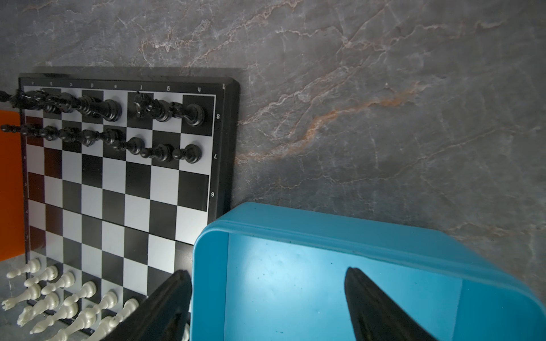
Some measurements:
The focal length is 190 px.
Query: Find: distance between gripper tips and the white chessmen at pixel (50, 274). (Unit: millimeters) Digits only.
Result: 298
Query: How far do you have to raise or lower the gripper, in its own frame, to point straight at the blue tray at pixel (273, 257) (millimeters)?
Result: down: 57
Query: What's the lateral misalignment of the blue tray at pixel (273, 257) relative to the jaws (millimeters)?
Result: right: 8
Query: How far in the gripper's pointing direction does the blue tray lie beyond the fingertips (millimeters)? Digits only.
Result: 59
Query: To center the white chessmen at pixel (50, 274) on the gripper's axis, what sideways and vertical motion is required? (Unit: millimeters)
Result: left: 257 and down: 119
